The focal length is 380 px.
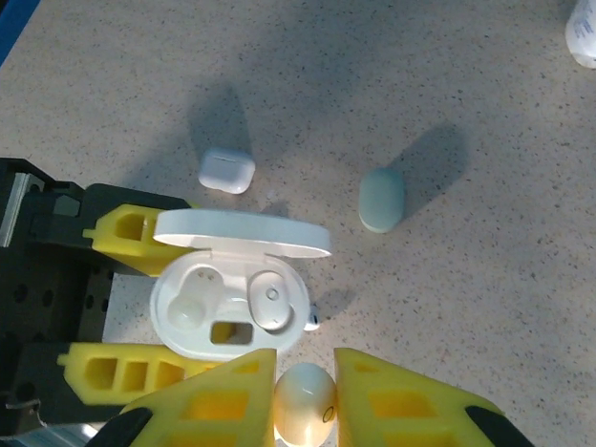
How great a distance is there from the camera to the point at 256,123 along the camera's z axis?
1.370ft

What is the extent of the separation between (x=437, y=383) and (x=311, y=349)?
0.284 meters

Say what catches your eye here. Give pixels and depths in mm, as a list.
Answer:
- earbud (304,409): 79 mm
- charging case (243,234): 112 mm

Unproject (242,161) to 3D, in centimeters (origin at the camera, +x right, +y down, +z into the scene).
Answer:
(-5.7, -6.3, 38.5)

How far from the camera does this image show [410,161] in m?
0.369

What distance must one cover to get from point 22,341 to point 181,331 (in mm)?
56

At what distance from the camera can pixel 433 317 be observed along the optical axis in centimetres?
32.7

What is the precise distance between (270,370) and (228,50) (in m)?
0.453

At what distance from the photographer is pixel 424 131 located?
37.5 cm

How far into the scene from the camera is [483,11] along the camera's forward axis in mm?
396

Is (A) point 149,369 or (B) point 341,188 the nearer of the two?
(A) point 149,369

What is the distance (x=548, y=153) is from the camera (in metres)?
0.344

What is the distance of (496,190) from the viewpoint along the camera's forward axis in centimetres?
34.5

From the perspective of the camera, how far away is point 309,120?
1.327 ft

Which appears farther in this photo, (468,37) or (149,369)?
(468,37)

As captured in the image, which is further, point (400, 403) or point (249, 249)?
point (249, 249)

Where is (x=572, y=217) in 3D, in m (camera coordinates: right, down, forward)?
(0.242, -0.005, 0.325)

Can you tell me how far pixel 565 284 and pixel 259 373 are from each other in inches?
13.14
